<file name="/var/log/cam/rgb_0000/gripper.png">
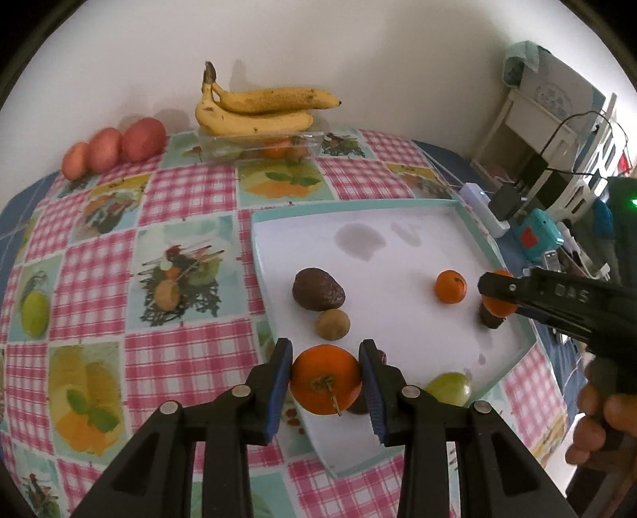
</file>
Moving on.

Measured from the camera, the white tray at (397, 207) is 27 cm away.
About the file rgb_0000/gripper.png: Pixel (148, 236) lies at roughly 20 cm from the camera.
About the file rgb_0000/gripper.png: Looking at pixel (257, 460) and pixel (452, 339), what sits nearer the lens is pixel (257, 460).
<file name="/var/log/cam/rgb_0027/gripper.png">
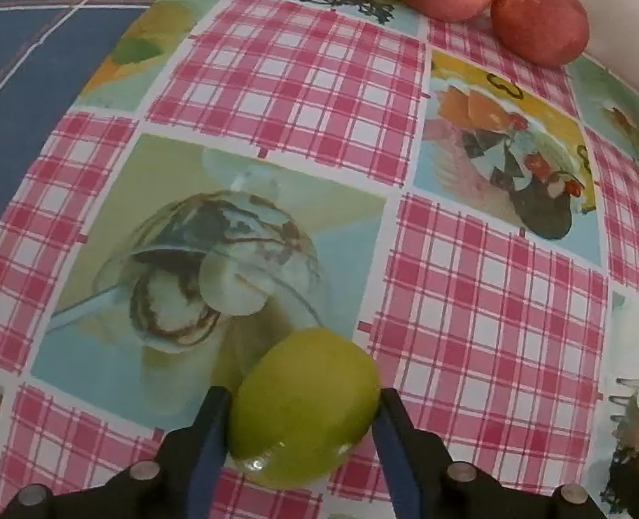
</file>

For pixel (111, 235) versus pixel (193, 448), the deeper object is pixel (111, 235).
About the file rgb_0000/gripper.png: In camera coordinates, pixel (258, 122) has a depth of 25 cm.
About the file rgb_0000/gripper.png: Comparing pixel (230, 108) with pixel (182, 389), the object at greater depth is pixel (230, 108).
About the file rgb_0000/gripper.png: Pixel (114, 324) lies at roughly 16 cm from the camera.
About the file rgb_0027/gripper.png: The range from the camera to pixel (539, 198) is 17 cm.
